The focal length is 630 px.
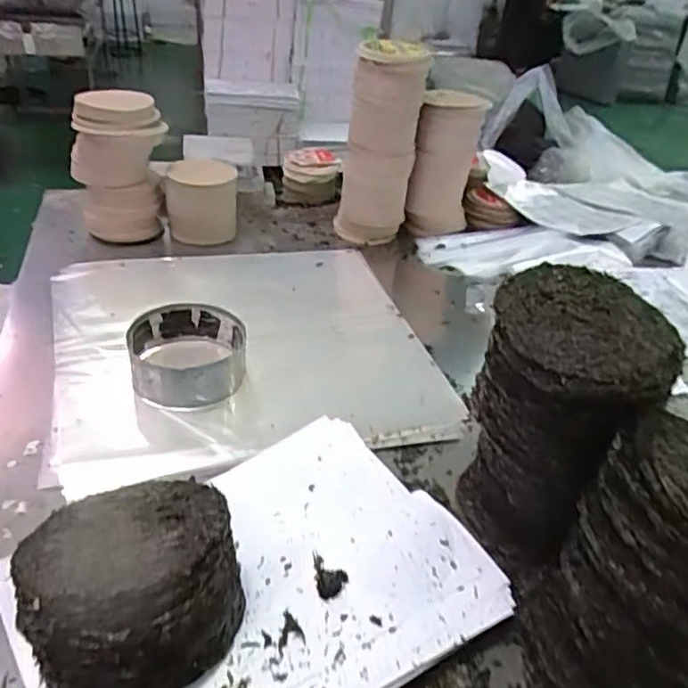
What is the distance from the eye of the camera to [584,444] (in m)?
0.682

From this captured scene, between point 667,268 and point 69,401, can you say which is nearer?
point 69,401

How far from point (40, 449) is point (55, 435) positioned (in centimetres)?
2.8

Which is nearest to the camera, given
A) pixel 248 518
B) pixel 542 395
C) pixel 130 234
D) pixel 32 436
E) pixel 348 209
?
pixel 542 395

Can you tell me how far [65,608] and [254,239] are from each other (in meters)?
1.077

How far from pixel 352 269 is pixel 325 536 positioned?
2.272 feet

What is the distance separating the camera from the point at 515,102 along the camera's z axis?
6.592ft

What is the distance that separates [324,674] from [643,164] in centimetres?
200.1

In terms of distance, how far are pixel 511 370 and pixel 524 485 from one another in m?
0.156

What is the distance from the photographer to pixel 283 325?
1.143 m

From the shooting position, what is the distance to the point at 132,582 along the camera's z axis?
539 millimetres

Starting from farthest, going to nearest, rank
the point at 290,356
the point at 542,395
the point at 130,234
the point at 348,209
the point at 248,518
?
the point at 348,209 > the point at 130,234 > the point at 290,356 > the point at 248,518 > the point at 542,395

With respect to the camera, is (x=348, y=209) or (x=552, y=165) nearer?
(x=348, y=209)

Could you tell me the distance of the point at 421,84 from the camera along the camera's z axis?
4.309ft

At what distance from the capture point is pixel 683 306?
1375 mm

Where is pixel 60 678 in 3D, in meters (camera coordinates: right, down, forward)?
(-0.252, 0.297, 0.555)

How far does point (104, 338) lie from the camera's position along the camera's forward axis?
106.1 cm

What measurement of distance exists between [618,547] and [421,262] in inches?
36.81

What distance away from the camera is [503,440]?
733 millimetres

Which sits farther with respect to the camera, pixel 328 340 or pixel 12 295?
pixel 12 295

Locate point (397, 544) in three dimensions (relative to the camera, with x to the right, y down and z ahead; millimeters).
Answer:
(63, 235, 734)

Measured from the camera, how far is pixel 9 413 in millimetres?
936

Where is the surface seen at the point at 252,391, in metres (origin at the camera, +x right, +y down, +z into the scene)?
(-0.147, 0.077, 1.005)
